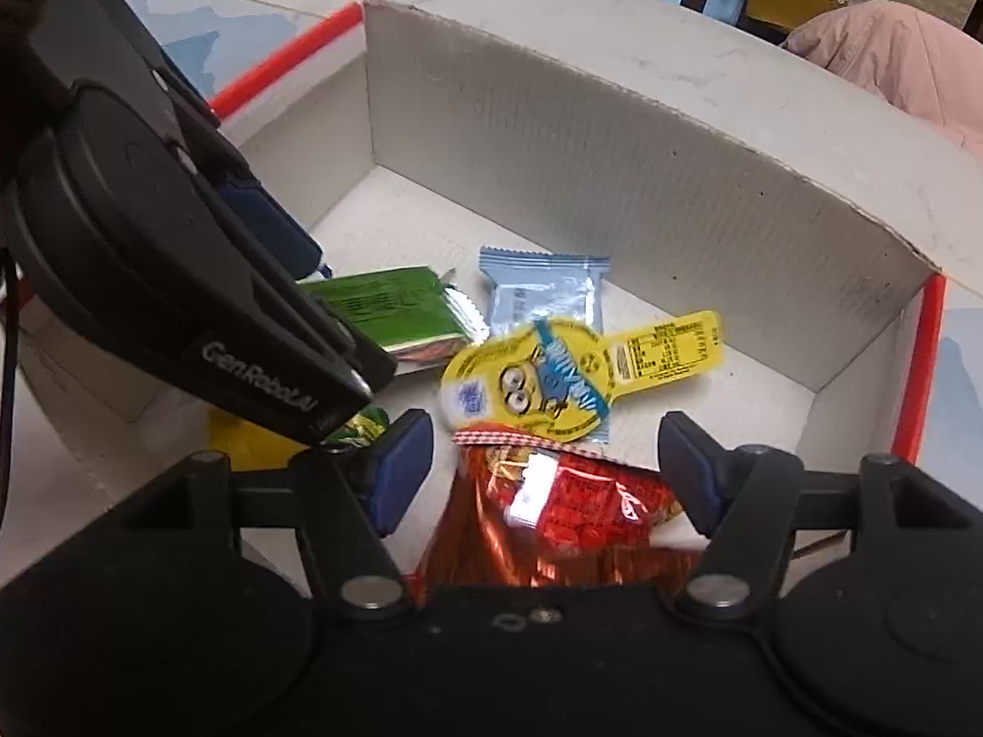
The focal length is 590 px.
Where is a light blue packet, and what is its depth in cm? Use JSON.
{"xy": [540, 284], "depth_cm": 25.9}
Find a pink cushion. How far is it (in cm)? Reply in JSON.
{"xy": [954, 95], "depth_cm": 51.0}
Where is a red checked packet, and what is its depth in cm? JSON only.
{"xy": [583, 498], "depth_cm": 19.6}
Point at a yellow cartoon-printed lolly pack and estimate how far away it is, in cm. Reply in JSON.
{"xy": [544, 371], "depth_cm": 23.6}
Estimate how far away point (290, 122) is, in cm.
23.5
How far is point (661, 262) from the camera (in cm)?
26.6
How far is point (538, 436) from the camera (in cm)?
21.5
